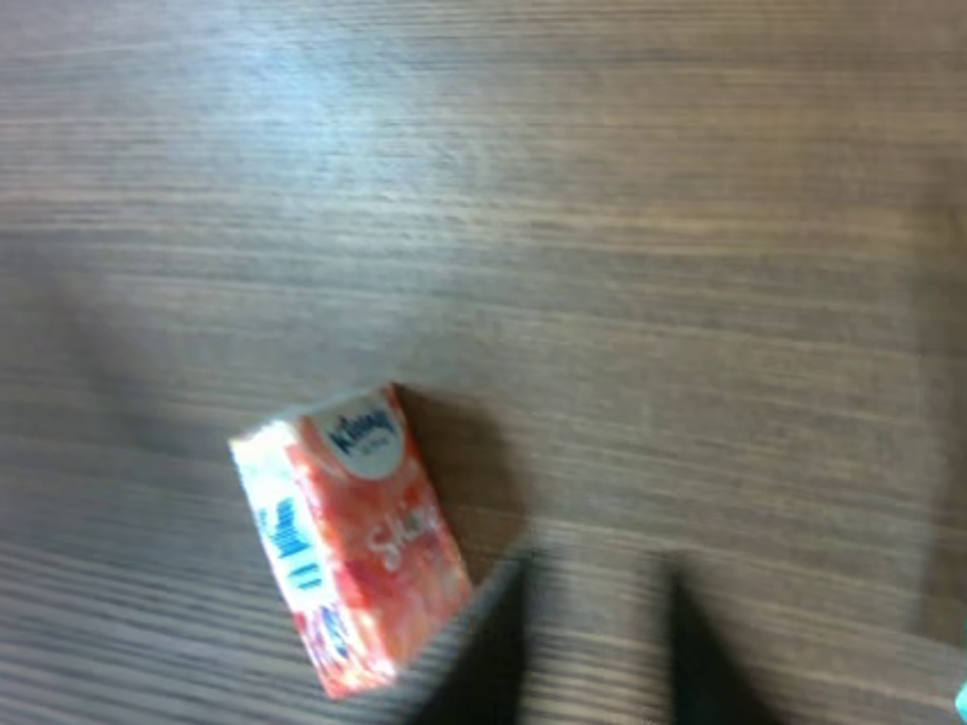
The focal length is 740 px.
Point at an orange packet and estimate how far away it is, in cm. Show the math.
Location: (363, 555)
Opposite edges: (306, 409), (405, 662)
Size in pixels = √((405 - 306)² + (662 - 409)²) = 272 px
True size ≈ 7.1 cm
Depth = focal length × true size / size in pixels = 740 × 7.1 / 272 = 19.3 cm
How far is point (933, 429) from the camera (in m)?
0.197
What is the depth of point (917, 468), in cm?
19.9
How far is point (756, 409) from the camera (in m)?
0.208
